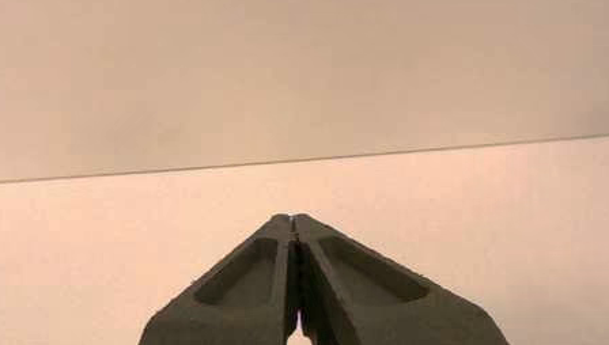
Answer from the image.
Tell me whether the spot at (121, 64) is closer to the camera than the spot at (456, 139).
Answer:
Yes
ok so the spot at (362, 117) and the spot at (22, 262), which one is further away from the camera in this shot
Answer:
The spot at (362, 117)
What's the additional depth of the spot at (530, 289) compared with the spot at (76, 11)? No need to be exact.
Answer:
9 centimeters
Estimate how far from the lens the spot at (398, 67) is. No need to be exact.
Answer:
64 centimeters
distance the spot at (22, 262) and the spot at (362, 117)
No need to be exact.
Answer:
39 centimeters
